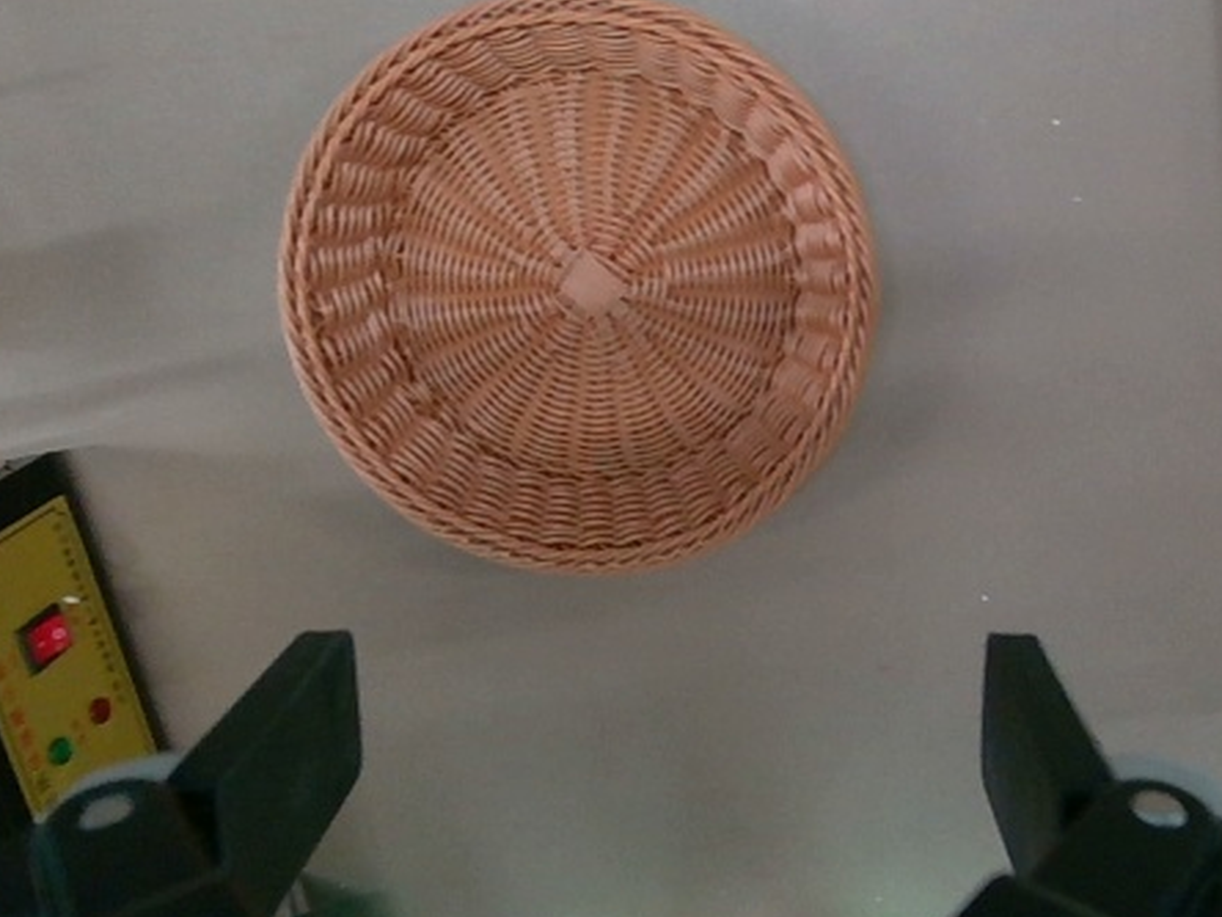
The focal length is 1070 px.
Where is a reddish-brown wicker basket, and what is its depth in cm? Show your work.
Pixel: (582, 293)
Edge pixels: (282, 282), (876, 282)
Apparent size = 876 - 282 = 594 px
True size ~ 29.2 cm
Depth = focal length * true size / apparent size = 1070 * 29.2 / 594 = 52.6 cm
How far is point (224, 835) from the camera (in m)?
0.112
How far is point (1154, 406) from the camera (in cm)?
60.2
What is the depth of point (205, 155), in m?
0.563
